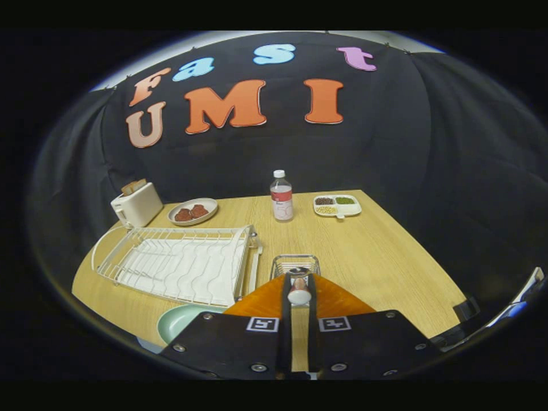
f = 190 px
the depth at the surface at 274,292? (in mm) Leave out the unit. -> 108
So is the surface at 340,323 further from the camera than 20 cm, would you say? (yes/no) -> No.
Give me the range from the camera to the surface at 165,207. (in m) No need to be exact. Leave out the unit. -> 0.75
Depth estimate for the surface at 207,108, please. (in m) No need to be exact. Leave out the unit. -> 0.65
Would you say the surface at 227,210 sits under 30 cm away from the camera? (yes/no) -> No.
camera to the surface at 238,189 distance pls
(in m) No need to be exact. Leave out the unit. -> 0.85
